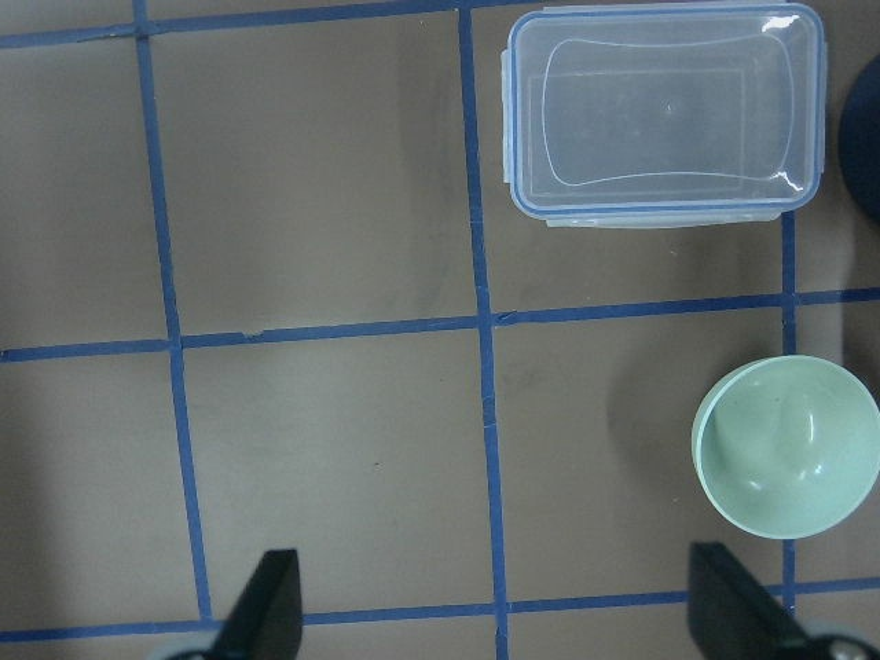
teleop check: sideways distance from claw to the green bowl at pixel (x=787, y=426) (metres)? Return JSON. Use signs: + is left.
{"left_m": -0.260}
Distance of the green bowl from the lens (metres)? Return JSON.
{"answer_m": 0.506}
